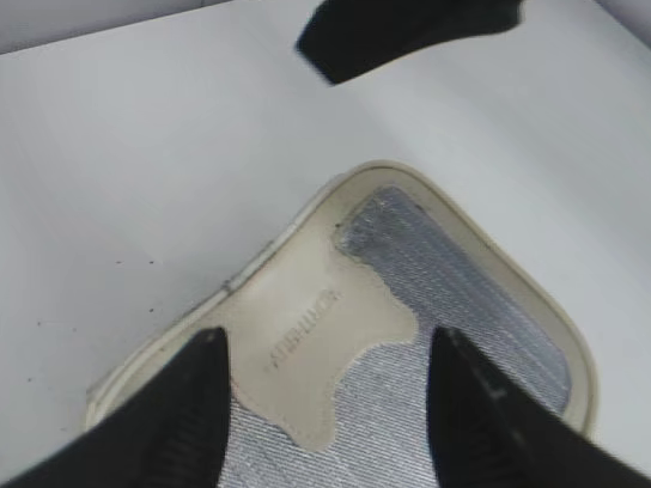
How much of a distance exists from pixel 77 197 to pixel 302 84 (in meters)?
0.192

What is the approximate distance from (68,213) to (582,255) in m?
0.365

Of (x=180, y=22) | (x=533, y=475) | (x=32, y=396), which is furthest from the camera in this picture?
(x=180, y=22)

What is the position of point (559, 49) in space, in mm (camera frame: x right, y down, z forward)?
(226, -188, 568)

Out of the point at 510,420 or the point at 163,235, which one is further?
the point at 163,235

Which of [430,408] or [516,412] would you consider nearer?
[516,412]

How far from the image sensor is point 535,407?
89mm

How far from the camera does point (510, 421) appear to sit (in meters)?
0.084

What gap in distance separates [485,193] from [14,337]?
1.094 feet

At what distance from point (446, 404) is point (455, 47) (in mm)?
479

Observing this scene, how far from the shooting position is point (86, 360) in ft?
1.046

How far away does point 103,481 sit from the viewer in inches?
2.72

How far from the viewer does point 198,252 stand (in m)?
0.366

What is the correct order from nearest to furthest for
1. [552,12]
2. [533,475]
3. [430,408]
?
[533,475]
[430,408]
[552,12]

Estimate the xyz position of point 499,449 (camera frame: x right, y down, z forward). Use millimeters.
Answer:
(23, 27, 81)

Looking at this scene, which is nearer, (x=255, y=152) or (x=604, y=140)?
(x=255, y=152)

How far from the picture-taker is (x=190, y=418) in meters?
0.091

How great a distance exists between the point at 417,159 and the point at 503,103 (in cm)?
11.6

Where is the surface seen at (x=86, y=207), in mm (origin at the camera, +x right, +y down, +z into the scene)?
(-146, -22, 358)

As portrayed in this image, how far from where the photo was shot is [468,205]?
44.8 centimetres

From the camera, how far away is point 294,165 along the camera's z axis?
0.419 meters

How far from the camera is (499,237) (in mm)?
441

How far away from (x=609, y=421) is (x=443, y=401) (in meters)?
0.338
